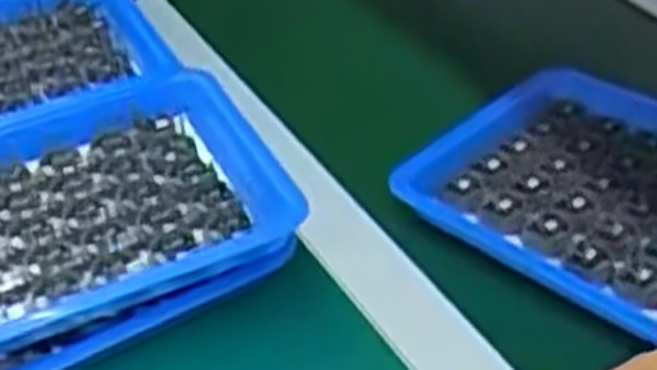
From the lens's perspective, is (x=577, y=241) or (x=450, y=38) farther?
(x=450, y=38)

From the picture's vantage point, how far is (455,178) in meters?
0.633

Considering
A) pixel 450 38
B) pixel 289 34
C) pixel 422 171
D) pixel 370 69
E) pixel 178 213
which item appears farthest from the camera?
pixel 450 38

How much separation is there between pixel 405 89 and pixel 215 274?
3.799 feet

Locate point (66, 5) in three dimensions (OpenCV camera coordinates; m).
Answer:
(-0.172, -0.118, 0.718)

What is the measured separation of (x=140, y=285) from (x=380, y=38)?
107.6cm

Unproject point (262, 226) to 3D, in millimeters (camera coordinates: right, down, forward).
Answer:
(-32, 20, 540)

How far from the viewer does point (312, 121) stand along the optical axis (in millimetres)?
1586

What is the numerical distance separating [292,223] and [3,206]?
0.158m

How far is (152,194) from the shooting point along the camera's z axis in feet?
1.909

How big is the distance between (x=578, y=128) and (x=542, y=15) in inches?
44.80

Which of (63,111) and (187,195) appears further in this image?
(63,111)

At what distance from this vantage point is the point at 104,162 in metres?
0.602

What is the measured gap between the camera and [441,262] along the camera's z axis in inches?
27.21

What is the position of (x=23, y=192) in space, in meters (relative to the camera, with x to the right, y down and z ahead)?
(-0.162, 0.004, 0.585)

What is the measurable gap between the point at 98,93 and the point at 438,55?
114.6cm

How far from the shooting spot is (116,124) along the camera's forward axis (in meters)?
0.625

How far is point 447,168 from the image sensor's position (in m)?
0.636

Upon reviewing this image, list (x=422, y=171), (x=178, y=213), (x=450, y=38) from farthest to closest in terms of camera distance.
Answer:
(x=450, y=38), (x=422, y=171), (x=178, y=213)

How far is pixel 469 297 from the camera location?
2.296ft

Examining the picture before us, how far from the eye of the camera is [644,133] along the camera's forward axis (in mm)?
640

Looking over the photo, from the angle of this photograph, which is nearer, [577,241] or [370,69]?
[577,241]
